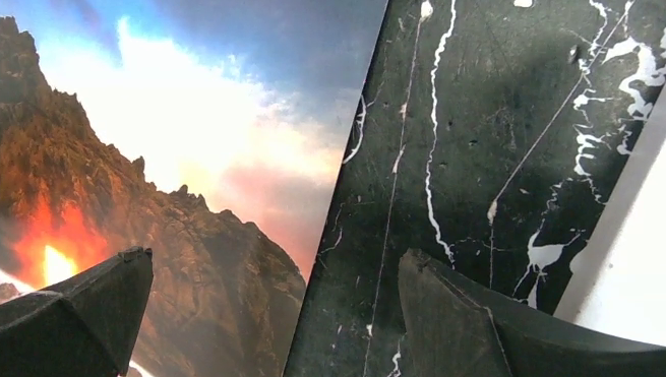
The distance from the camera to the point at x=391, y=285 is 15.9 cm.
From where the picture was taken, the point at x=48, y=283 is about 24.5 cm away.
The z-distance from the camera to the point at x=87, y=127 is 20.8 cm.
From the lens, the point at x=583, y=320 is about 12.2 cm away.
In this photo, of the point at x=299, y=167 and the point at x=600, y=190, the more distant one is the point at x=299, y=167.
